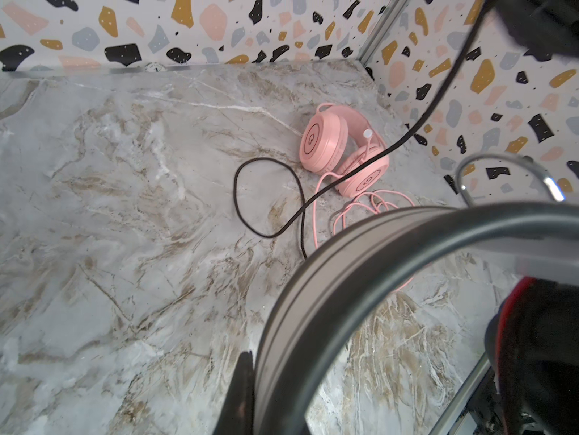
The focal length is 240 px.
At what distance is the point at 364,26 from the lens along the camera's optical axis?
0.711 meters

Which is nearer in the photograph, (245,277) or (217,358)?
(217,358)

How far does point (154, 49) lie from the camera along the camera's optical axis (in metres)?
0.444

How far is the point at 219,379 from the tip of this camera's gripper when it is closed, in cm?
24.3

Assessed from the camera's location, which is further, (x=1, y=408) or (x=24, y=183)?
(x=24, y=183)

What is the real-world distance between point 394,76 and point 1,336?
950 millimetres

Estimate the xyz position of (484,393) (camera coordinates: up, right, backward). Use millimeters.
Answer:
(-276, 325, -433)

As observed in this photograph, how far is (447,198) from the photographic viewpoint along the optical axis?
65.5 centimetres

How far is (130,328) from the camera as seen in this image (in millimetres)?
263

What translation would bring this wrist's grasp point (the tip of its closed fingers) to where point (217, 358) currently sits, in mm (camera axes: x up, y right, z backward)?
(-111, -81, -199)

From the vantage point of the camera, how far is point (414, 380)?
0.397m

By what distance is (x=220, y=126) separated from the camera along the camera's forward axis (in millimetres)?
443

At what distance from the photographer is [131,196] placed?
32.5 cm

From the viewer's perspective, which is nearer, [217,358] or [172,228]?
[217,358]

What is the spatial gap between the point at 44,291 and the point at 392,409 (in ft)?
1.566

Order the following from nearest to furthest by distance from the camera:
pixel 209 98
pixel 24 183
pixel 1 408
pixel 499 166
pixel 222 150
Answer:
pixel 1 408, pixel 24 183, pixel 222 150, pixel 209 98, pixel 499 166

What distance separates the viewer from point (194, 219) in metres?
0.350

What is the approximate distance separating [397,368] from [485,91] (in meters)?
0.620

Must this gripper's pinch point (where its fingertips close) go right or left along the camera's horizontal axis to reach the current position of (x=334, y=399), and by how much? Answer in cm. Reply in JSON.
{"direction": "right", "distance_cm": 7.1}

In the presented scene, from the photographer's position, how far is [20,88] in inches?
12.63

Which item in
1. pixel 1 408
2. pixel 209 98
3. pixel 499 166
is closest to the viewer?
pixel 1 408

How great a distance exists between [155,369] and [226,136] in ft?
1.159

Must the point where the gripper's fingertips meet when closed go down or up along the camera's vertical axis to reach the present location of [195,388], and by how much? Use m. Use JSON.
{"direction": "down", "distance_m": 0.133}

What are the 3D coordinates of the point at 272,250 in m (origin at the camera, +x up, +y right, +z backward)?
(-0.050, -0.030, -0.385)

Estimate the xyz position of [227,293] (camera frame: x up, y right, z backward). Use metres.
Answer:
(-0.100, -0.088, -0.328)

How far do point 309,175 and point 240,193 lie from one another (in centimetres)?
15.2

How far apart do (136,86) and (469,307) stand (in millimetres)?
735
